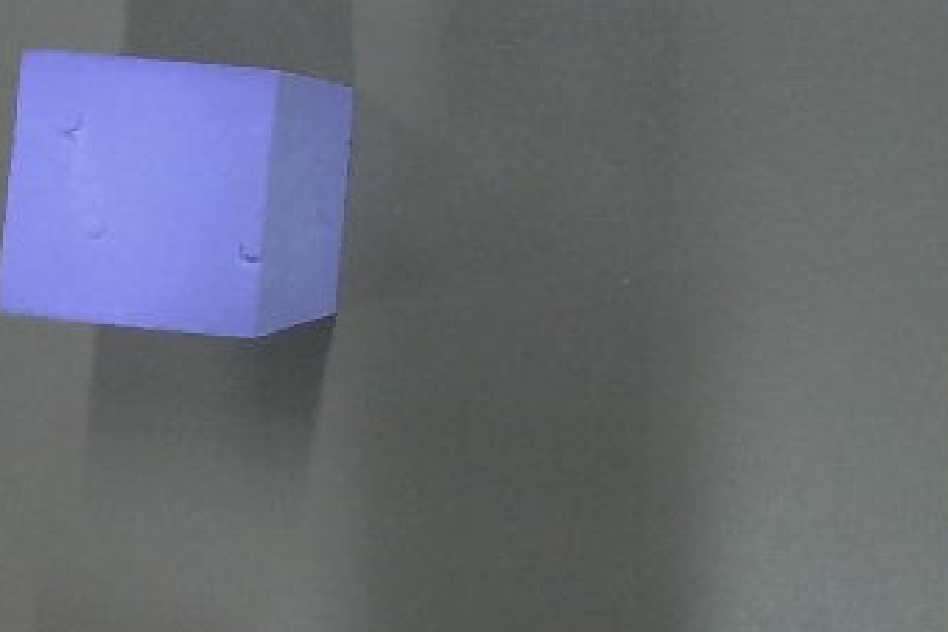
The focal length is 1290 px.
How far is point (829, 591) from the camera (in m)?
0.329
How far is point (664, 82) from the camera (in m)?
0.338
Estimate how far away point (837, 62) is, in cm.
33.3
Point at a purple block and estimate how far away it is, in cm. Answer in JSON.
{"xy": [177, 188], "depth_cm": 28.8}
